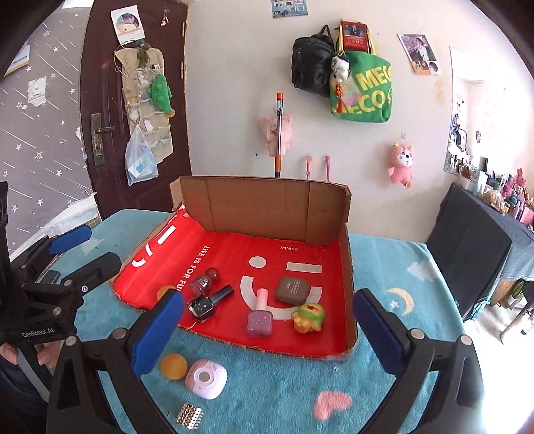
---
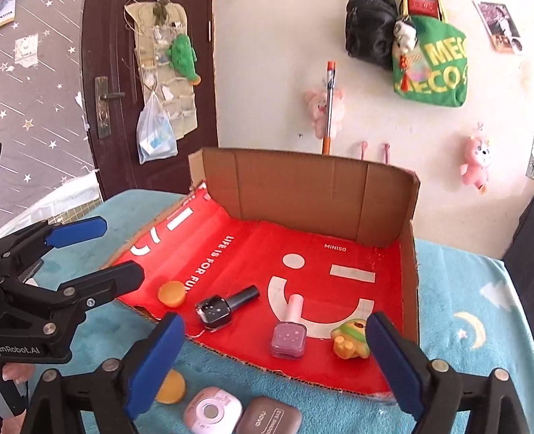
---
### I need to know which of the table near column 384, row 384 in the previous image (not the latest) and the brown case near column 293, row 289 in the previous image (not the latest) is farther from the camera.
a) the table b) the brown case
b) the brown case

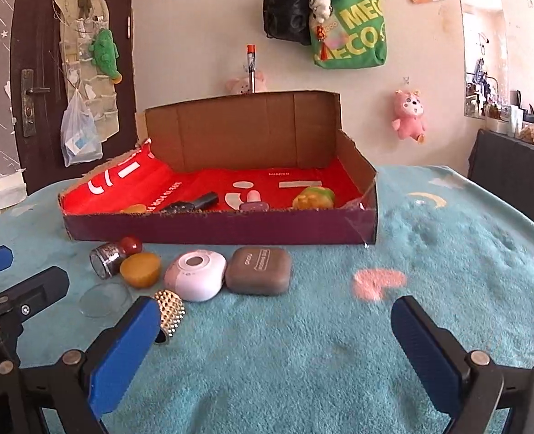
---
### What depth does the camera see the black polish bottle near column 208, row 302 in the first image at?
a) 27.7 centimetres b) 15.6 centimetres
a) 27.7 centimetres

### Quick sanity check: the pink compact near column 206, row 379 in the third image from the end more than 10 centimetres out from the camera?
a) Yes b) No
a) Yes

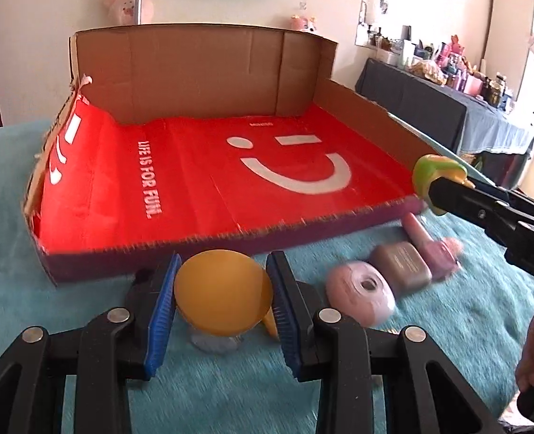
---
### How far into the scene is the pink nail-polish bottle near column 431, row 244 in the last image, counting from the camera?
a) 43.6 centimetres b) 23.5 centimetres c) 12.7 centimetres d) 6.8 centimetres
b) 23.5 centimetres

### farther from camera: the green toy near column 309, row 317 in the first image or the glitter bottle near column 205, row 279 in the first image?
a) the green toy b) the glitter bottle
b) the glitter bottle

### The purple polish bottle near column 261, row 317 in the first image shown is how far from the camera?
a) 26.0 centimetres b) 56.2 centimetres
a) 26.0 centimetres

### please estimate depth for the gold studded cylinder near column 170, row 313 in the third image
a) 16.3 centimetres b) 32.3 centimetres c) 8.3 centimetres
a) 16.3 centimetres

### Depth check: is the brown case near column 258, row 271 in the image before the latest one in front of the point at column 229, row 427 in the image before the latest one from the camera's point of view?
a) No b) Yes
a) No

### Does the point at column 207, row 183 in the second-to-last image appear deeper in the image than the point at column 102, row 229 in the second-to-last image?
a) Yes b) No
a) Yes

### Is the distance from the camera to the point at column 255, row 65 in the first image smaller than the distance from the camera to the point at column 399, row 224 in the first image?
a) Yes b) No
a) Yes

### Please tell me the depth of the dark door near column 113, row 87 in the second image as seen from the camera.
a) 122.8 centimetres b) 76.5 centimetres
b) 76.5 centimetres

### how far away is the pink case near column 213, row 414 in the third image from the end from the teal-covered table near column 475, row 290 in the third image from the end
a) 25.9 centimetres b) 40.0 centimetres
b) 40.0 centimetres

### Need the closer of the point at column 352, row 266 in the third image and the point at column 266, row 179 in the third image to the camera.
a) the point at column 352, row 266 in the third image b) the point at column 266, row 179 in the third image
a) the point at column 352, row 266 in the third image

